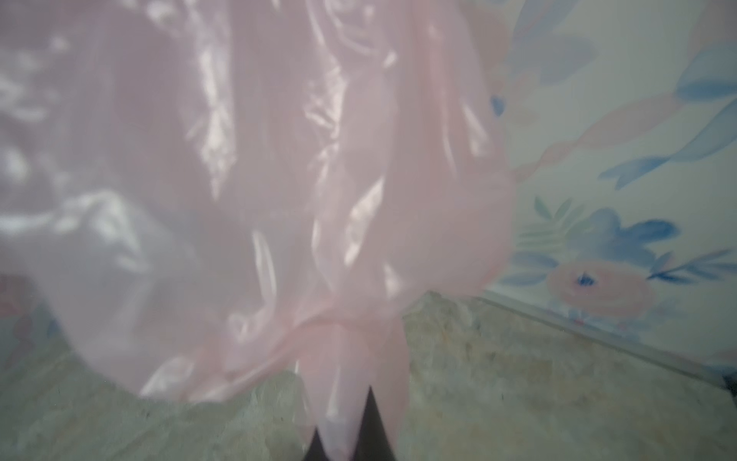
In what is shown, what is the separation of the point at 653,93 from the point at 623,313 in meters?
0.348

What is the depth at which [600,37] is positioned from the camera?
28.1 centimetres

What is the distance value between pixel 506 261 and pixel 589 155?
214 mm

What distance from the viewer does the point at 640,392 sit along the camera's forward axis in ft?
1.324

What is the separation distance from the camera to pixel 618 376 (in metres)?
0.420

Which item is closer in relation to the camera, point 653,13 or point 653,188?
point 653,13

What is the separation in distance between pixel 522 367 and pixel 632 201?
283 millimetres

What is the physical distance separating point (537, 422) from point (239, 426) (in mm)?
450

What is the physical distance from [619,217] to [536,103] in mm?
199

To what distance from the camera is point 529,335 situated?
471mm

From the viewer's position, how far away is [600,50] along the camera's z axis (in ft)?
0.936

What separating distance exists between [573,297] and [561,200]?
20.0 cm

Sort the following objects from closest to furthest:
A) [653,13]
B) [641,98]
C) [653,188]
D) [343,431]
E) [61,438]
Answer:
[343,431]
[653,13]
[641,98]
[653,188]
[61,438]

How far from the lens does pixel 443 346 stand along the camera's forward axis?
0.465 meters

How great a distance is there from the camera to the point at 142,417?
413 mm

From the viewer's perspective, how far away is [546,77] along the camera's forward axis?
0.318 metres

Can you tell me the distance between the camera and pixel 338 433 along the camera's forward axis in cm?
6.1

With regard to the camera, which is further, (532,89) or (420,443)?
(420,443)

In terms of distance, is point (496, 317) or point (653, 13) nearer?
point (653, 13)

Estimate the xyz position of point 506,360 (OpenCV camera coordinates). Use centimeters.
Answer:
(27.2, 21.0, 44.5)

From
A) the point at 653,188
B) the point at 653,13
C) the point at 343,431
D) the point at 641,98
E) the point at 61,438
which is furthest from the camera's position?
the point at 61,438

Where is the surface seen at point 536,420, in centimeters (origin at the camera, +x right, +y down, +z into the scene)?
(28.2, 26.5, 38.6)

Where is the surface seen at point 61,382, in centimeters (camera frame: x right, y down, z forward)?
(-50.7, 25.2, 45.7)
